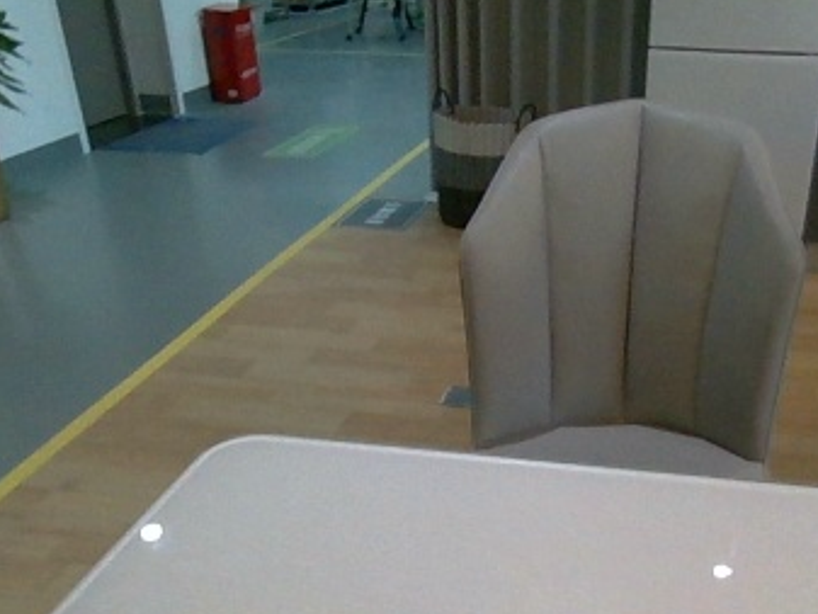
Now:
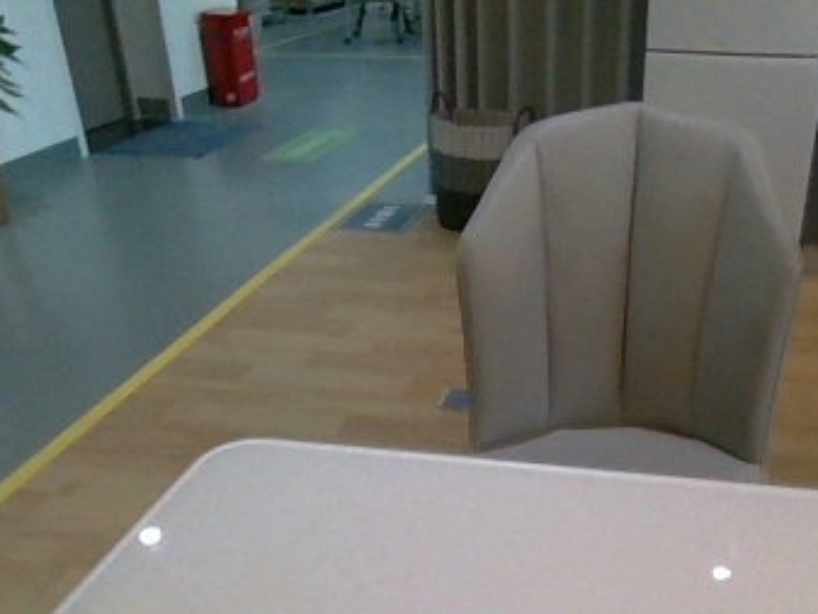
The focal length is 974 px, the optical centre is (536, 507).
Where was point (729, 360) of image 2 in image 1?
[732, 358]
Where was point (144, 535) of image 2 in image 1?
[145, 531]
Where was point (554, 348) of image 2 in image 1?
[557, 345]
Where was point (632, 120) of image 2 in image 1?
[635, 117]
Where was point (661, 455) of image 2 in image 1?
[663, 452]
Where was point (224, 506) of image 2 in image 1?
[227, 502]
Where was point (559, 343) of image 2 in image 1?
[562, 340]
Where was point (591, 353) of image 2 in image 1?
[593, 350]
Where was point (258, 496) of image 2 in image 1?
[261, 493]
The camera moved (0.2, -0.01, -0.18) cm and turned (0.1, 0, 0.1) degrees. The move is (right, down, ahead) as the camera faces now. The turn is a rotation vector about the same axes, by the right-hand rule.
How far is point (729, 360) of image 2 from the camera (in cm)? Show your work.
In image 1: (732, 358)
Lens distortion: small
Corrected for the turn = (732, 358) rotated by (-0.1, 0, -0.1) degrees = (732, 359)
Shift in x = 732 - 729 = 3 px, too small to triangulate
Estimated depth ≈ 140.9 cm
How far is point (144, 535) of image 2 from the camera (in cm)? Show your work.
In image 1: (145, 531)
Lens distortion: small
Corrected for the turn = (145, 531) rotated by (-0.1, 0, -0.1) degrees = (145, 533)
Shift in y = 533 - 535 = -2 px, too small to triangulate
Estimated depth ≈ 76.1 cm
